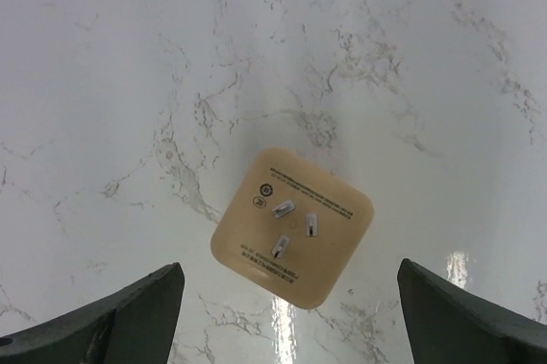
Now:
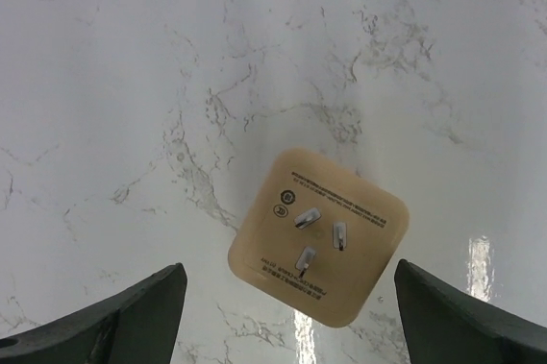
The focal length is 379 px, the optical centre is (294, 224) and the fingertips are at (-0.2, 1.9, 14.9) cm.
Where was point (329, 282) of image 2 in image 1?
[301, 267]
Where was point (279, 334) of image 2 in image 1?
[256, 324]
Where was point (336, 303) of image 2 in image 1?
[308, 286]
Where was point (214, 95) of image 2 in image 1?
[203, 99]
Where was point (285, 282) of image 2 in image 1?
[261, 267]
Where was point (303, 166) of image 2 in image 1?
[280, 163]
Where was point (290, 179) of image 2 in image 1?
[269, 174]
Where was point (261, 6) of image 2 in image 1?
[248, 21]
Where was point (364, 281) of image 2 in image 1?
[333, 266]
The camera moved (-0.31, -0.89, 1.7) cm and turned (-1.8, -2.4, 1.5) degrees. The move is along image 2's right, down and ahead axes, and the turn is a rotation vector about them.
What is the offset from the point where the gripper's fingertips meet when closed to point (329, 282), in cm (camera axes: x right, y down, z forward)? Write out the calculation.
Same point in image 1: (301, 267)
Lens distortion: small
With the camera's turn undone = (301, 267) rotated by (1.8, 2.4, -1.5) degrees = (318, 255)
Parallax in y = 255 − 282 = -27 px
Pixels from centre = 255 − 224 = 31 px
Depth = (focal length × move down − pixels from centre × move ahead) ÷ parallax = (379 × (-0.89) − 31 × 1.7) ÷ (-27) = (-337.31 − 52.7) ÷ (-27) = -390.01 ÷ (-27) = 14.4 cm
Right of the camera = (x − centre x) × depth ÷ focal length = (329 − 294) × 14.4 ÷ 379 = 1.3 cm
Down from the camera = (y − centre y) × depth ÷ focal length = (282 − 224) × 14.4 ÷ 379 = 2.2 cm
From the fingertips = (right, down, depth) − fingertips = (1.3, 2.2, 14.4) − (-0.2, 1.9, 14.9) = (1.5, 0.3, -0.5) cm
Between the fingers? yes
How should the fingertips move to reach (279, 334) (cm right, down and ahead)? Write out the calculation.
Same point in image 1: (256, 324)
Lens distortion: small
With the camera's turn undone = (256, 324) rotated by (1.8, 2.4, -1.5) degrees = (275, 312)
Parallax in y = 312 − 334 = -22 px
Pixels from centre = 312 − 224 = 88 px
Depth = (focal length × move down − pixels from centre × move ahead) ÷ parallax = (379 × (-0.89) − 88 × 1.7) ÷ (-22) = (-337.31 − 149.6) ÷ (-22) = -486.91 ÷ (-22) = 22.1 cm
Right of the camera = (x − centre x) × depth ÷ focal length = (279 − 294) × 22.1 ÷ 379 = -0.9 cm
Down from the camera = (y − centre y) × depth ÷ focal length = (334 − 224) × 22.1 ÷ 379 = 6.4 cm
From the fingertips = (right, down, depth) − fingertips = (-0.9, 6.4, 22.1) − (-0.2, 1.9, 14.9) = (-0.7, 4.5, 7.2) cm
Between the fingers? no
